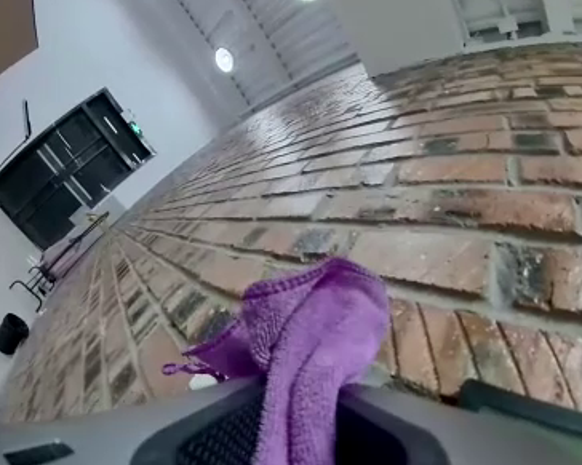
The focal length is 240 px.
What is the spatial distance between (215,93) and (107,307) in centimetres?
631.6

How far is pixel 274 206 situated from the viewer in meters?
0.366

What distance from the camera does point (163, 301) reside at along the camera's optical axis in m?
0.322

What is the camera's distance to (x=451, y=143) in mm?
257

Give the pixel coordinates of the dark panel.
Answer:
(550,430)

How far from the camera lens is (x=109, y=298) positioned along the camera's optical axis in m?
0.511

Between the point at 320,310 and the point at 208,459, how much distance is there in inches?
2.78

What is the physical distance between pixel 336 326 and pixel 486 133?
30.0 centimetres

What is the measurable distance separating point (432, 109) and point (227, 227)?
408 mm

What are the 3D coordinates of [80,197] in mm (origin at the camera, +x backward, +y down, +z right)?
(-4064, -820, -4299)

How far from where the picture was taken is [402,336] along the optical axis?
0.125 metres

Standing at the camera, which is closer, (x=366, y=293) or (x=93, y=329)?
(x=366, y=293)

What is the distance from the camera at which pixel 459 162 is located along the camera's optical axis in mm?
221

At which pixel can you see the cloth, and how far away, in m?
(299,398), 0.080 m

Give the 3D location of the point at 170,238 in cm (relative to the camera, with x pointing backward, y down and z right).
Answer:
(-56.7, 1.2, -30.1)

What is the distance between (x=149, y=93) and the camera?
184.40 inches

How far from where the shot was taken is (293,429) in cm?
7.4

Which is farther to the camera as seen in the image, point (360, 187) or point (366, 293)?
point (360, 187)
